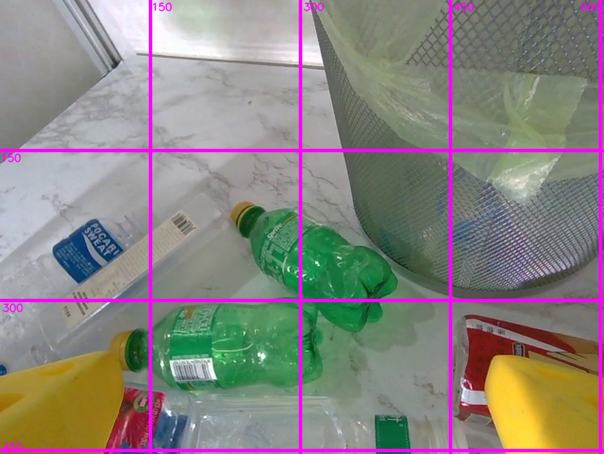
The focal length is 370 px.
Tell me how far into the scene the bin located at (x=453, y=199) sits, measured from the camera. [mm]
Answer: 203 mm from the camera.
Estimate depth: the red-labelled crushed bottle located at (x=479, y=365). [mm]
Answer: Somewhere near 210 mm.
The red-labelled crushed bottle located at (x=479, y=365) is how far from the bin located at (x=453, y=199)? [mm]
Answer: 96 mm
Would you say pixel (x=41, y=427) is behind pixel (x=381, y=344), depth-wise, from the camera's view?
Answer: no
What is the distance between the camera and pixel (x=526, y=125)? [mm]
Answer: Maybe 138 mm.
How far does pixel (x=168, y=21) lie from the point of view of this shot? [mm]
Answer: 600 mm, roughly.
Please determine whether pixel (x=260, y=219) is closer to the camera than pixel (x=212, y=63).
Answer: yes
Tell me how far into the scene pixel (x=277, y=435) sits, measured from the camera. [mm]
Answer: Depth: 208 mm.
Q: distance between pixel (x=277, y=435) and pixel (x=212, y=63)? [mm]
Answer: About 575 mm, straight-line.
